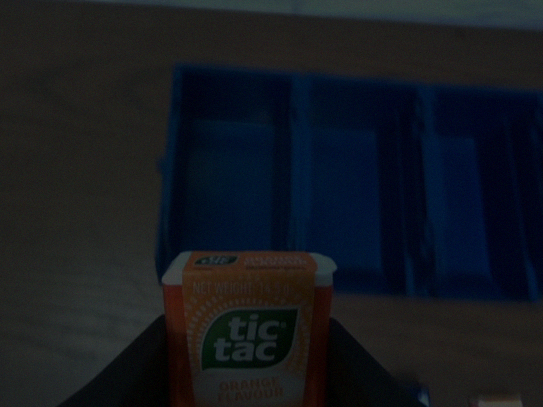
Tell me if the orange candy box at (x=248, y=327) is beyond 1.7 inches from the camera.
yes
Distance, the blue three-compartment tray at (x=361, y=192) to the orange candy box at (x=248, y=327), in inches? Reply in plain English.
They're about 11.7 inches apart.
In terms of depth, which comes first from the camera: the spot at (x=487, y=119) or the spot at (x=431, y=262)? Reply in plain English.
The spot at (x=431, y=262) sits closer.
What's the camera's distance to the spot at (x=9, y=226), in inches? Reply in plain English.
That's 11.8 inches.
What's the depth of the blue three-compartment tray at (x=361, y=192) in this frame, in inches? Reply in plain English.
Close to 14.1 inches.
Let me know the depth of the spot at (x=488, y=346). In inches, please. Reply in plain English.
It's about 13.4 inches away.
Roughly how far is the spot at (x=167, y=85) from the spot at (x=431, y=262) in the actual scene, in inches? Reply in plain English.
Approximately 11.1 inches.
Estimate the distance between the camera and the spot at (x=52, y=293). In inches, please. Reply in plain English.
That's 11.5 inches.
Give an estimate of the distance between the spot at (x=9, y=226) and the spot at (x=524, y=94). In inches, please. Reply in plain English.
Estimated: 17.5 inches.
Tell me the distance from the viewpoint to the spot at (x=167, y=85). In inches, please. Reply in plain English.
The camera is 14.0 inches from the spot at (x=167, y=85).
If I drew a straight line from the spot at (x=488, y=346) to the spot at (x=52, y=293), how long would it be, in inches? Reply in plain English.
Around 15.1 inches.
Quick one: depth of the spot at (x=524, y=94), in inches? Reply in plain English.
Roughly 12.2 inches.
